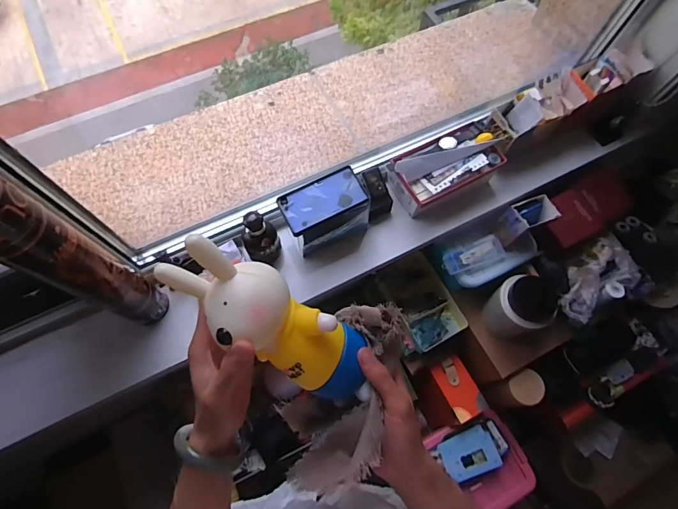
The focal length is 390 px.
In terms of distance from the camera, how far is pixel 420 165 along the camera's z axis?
0.679m

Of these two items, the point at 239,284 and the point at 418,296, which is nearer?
the point at 239,284

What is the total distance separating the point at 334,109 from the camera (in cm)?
82.8

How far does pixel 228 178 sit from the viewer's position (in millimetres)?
756

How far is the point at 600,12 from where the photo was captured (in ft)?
2.555

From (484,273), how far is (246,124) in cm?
57.2

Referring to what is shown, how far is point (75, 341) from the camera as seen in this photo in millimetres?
628

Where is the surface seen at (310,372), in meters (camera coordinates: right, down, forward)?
(-0.025, 0.105, 0.348)

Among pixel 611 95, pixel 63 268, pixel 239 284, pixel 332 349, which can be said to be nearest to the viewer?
pixel 239 284

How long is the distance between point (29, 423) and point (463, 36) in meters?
1.151

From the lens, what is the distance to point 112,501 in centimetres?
95.1

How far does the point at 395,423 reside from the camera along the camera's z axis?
1.159 ft

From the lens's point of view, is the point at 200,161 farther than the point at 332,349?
Yes

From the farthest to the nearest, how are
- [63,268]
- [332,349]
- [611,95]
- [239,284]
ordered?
[611,95] > [63,268] > [332,349] > [239,284]

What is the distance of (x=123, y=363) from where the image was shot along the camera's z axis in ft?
2.071

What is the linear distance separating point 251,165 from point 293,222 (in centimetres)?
22.0

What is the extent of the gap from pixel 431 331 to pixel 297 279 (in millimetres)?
322

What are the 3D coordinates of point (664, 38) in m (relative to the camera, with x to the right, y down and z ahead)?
(0.581, -0.386, 0.697)

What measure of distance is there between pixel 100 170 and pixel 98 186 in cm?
3.6

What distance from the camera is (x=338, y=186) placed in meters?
0.634

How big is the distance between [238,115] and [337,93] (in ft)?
0.709

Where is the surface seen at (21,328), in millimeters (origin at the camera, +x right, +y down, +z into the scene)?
(-524, 123, 646)

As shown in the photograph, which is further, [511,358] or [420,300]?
[420,300]
